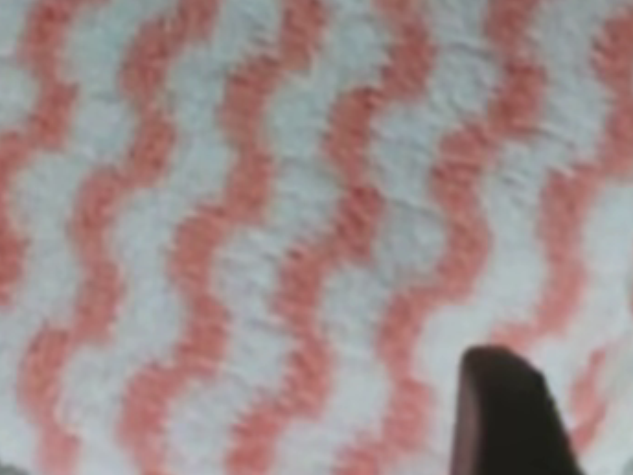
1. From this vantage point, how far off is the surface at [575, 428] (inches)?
5.8 inches
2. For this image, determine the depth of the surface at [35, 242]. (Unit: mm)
148 millimeters
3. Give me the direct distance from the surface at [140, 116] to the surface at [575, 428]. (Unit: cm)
6.9 centimeters
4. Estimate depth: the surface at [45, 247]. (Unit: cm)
14.8 centimeters
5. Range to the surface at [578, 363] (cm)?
14.6 centimeters
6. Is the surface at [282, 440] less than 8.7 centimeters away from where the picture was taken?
no
